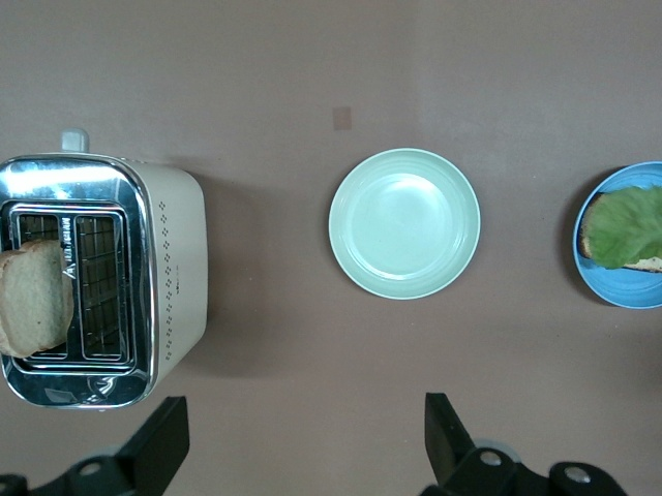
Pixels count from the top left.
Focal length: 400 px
- Gripper needs to face the plate at [405, 212]. What's the shift across and up/down?
- 10.6cm right, 8.3cm up.
- The toaster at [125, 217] sideways from the fingers: how far?
- 18.2cm left.
- What horizontal-and-vertical displacement aligns the gripper with the bread slice at [35, 289]?
- 26.3cm left, 1.1cm up.
- How far is the toaster beyond where the jaws currently end, along the gripper axis?
- About 21.0cm.
- Do the fingers need to come up or go down in the wrist cam's view to aim at the toaster?
- Up.
